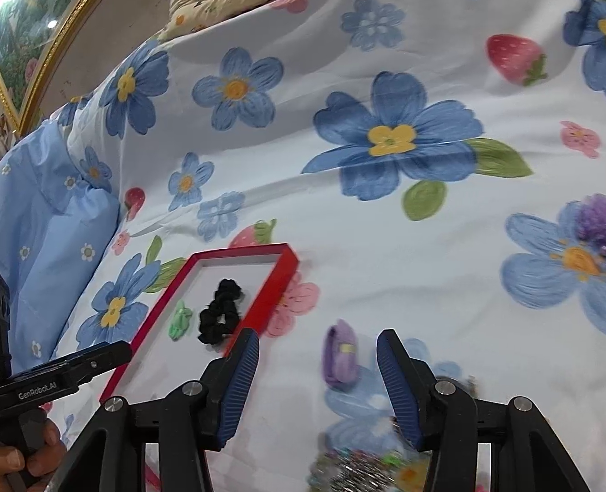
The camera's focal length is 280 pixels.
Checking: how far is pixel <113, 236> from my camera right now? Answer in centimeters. approximately 71.1 centimeters
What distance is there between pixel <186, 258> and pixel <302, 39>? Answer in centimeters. approximately 44.1 centimeters
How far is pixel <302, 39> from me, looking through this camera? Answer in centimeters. approximately 39.3 centimeters
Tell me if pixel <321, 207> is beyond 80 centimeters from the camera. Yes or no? no
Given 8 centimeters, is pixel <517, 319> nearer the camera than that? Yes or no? no
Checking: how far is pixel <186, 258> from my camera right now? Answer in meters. approximately 0.471 meters
